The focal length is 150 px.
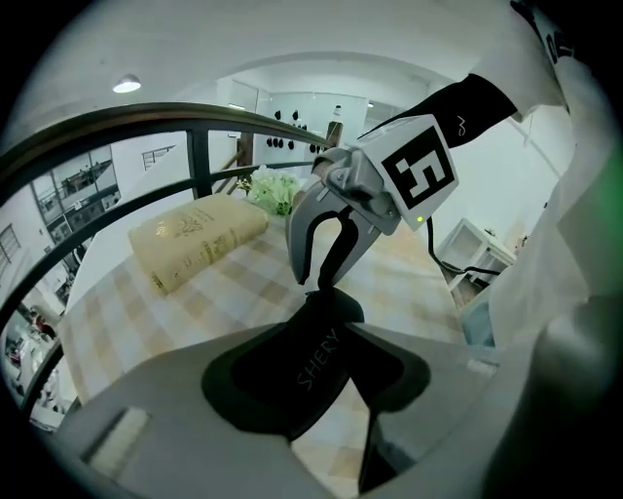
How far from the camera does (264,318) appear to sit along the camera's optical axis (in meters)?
0.155

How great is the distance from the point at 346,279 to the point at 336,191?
144 mm

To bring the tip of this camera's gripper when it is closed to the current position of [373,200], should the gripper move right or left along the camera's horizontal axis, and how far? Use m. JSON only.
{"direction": "right", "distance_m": 0.046}

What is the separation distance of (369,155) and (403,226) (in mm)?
468

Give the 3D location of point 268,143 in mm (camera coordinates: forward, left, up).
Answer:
(3355, 1197, 2916)

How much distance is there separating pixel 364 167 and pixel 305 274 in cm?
11.9

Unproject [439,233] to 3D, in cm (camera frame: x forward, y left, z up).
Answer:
(192.7, -204.4, 29.5)

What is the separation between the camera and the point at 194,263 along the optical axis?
0.164m

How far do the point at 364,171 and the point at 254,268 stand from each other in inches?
7.47

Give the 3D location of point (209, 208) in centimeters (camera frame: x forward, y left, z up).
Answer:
(24.1, 19.6, 8.3)

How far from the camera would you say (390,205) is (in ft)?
0.424

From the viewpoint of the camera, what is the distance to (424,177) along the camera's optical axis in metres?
0.093

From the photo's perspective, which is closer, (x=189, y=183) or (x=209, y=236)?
(x=209, y=236)

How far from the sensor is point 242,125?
1.342 ft

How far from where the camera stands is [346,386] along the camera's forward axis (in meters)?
0.108

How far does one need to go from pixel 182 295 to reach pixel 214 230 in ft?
0.341

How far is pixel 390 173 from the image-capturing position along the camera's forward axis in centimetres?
9.6

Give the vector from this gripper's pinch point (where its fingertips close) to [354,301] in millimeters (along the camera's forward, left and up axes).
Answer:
(24, -33, 5)

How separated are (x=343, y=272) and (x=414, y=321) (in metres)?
0.137

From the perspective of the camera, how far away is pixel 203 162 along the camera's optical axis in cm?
35.7

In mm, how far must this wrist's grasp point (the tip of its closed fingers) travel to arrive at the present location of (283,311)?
73

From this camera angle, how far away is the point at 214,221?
8.40 inches

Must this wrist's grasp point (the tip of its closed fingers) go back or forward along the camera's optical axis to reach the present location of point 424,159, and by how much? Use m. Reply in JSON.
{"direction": "back", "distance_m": 0.026}

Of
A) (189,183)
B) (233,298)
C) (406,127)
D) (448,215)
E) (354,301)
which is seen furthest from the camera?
(448,215)

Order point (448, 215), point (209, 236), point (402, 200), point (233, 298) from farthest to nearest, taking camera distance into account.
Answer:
point (448, 215) → point (209, 236) → point (233, 298) → point (402, 200)

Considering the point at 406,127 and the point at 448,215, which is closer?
the point at 406,127

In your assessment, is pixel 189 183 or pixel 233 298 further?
pixel 189 183
